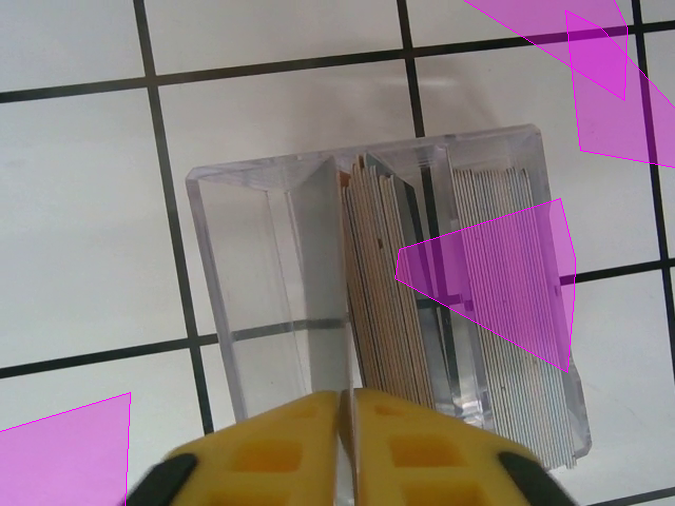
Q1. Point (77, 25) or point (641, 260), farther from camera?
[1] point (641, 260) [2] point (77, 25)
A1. 1

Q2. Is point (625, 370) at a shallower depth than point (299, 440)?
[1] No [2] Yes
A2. 1

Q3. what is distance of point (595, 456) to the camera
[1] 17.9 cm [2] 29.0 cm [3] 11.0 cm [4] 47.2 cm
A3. 1

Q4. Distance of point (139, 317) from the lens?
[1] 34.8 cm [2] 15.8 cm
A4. 2

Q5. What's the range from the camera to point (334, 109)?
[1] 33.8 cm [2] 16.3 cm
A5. 2

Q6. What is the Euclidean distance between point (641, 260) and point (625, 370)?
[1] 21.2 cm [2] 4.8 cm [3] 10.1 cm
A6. 2

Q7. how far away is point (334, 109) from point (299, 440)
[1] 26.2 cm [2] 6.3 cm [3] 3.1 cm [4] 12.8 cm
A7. 4

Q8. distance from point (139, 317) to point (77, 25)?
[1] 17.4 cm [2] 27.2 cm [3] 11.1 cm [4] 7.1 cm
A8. 3

